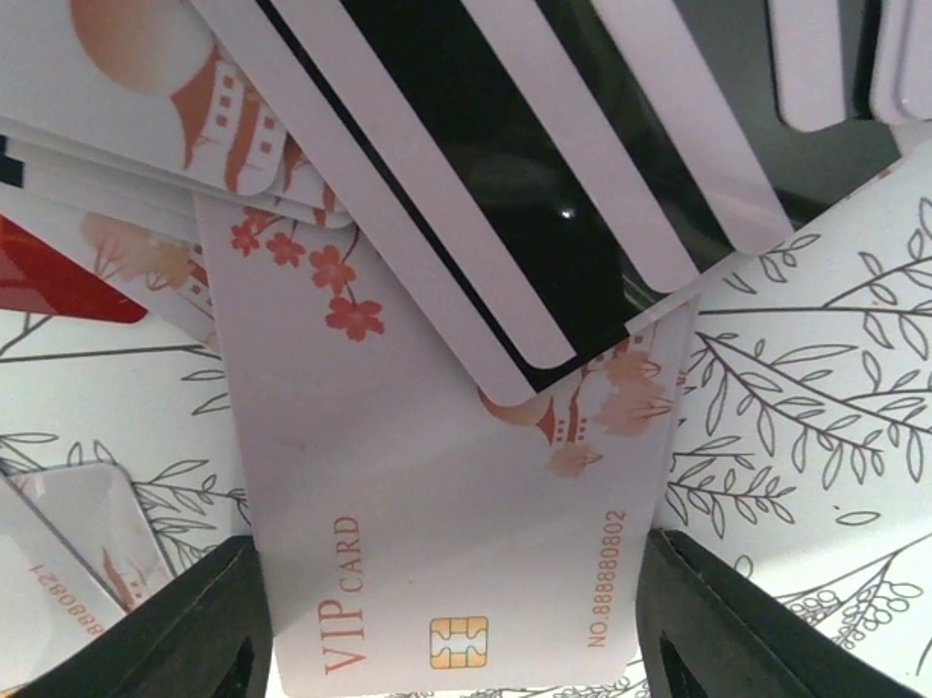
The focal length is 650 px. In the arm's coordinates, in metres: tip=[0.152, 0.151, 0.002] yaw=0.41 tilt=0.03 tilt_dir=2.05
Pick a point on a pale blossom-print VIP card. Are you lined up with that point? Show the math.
Pale blossom-print VIP card: at (454, 509)
Going straight down, the gripper lands at: (463, 571)
Gap right in the picture ≈ -0.001 m
Gap up in the picture ≈ 0.015 m
Picture right, in the arm's axes = (cos(yaw), sin(yaw)) = (cos(0.41), sin(0.41)) = (0.917, 0.399)
Picture up, in the arm's axes = (-sin(yaw), cos(yaw)) = (-0.399, 0.917)
Move = gap right × picture right + gap up × picture up = -0.001 × (0.917, 0.399) + 0.015 × (-0.399, 0.917) = (-0.007, 0.013) m
Goal = tip + move = (0.152, 0.151) + (-0.007, 0.013) = (0.145, 0.164) m
Length of the move = √((-0.007)² + 0.013²) = 0.015 m
Lined up (within 0.02 m)? 0.015 < 0.02, so yes
